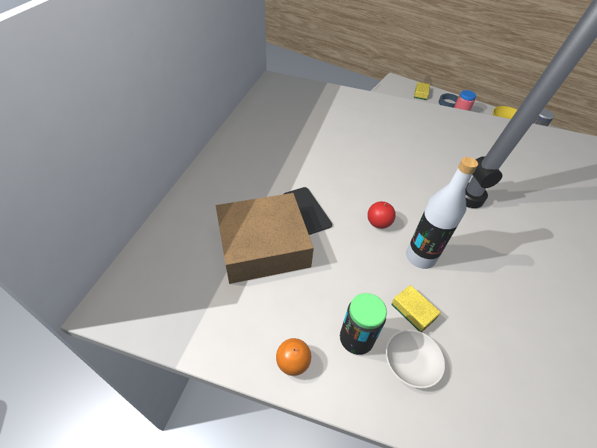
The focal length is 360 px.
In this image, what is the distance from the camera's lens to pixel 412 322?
779 mm

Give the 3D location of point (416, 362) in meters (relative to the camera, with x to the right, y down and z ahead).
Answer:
(0.237, 0.278, 0.728)

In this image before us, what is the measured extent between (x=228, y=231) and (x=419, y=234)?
43.5 centimetres

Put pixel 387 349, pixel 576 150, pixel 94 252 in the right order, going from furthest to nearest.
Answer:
1. pixel 576 150
2. pixel 94 252
3. pixel 387 349

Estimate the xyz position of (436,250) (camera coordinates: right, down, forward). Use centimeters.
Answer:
(31.3, 6.0, 82.6)

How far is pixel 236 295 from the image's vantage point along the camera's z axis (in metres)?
0.813

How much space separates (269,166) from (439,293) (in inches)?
23.50

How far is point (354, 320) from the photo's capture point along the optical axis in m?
0.653

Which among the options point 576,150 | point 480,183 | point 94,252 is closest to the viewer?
point 94,252

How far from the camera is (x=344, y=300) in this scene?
0.816 meters

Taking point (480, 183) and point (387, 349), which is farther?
point (480, 183)

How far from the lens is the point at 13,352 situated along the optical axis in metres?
1.605

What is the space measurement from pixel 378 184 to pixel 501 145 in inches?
12.83

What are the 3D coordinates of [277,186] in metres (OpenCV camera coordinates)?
(-0.059, -0.109, 1.048)

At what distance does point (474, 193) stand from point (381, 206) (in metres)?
0.288

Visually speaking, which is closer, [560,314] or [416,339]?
[416,339]

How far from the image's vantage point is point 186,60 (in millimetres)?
932

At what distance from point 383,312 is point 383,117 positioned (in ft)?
2.822

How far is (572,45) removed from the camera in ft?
2.341

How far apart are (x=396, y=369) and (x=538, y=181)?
79.2 cm

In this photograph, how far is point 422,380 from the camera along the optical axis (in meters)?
0.701

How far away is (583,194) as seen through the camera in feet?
3.558
